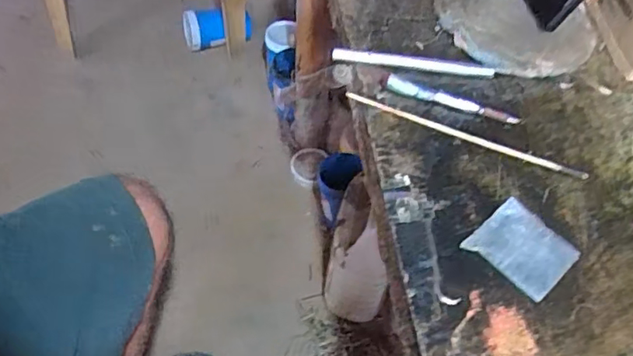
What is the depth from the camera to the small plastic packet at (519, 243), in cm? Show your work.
Opposite edges: (485, 220), (558, 281)
Physical size across the line of sight ≈ 7.6 cm
Size in the image = sqrt((558 - 485)^2 + (281 - 220)^2) = 95 px
Focal length ≈ 570 px
Distance from the camera = focal length * physical size / size in the image = 570 * 7.6 / 95 = 45.6 cm
